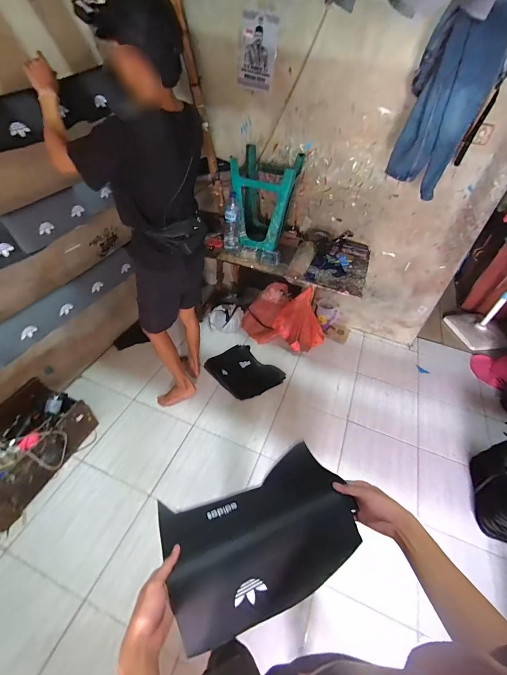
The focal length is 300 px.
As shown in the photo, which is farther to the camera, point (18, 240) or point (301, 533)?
point (18, 240)

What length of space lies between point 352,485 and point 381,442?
1.242 meters

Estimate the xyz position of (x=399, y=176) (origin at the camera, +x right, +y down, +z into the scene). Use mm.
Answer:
(707, -782, 1458)

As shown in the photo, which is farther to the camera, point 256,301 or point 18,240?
point 256,301

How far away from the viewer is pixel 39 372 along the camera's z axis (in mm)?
1576

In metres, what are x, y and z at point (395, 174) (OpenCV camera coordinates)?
(0.692, -0.796, 1.466)

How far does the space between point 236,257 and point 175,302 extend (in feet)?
1.727

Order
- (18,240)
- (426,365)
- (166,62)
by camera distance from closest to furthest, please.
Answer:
(166,62) → (18,240) → (426,365)

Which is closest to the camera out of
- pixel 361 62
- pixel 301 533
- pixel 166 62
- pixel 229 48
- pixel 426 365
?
pixel 301 533

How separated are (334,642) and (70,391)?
5.715ft

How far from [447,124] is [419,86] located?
0.237 metres

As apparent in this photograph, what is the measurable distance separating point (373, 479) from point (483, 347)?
4.906ft

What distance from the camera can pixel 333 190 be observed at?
6.045 ft

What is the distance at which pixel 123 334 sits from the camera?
83.26 inches

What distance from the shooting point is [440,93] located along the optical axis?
125.9cm

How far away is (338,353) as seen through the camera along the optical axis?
6.645 feet

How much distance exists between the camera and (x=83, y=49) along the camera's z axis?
1.284 metres

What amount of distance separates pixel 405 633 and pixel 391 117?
2.312 meters

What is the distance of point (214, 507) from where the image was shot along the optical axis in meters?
0.612

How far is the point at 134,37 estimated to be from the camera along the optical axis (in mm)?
842

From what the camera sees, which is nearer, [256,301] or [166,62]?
[166,62]

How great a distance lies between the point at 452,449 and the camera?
163.4 cm

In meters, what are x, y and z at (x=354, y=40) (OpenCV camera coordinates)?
(0.476, -1.407, 1.422)
